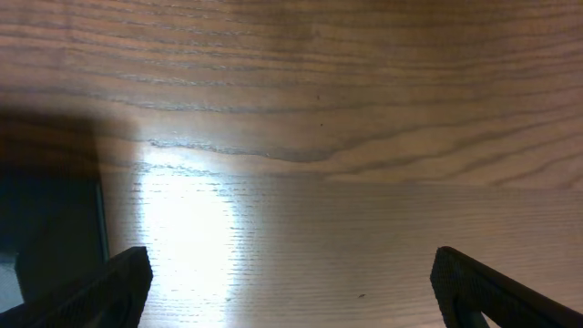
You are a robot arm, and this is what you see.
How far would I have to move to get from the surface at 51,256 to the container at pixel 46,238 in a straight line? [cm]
about 1.3 centimeters
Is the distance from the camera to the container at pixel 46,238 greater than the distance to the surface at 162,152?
no
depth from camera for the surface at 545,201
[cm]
about 26.2 centimeters
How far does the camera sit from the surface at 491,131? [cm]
about 23.0 centimeters
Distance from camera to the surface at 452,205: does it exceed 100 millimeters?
yes
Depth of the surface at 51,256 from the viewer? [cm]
about 16.0 centimeters
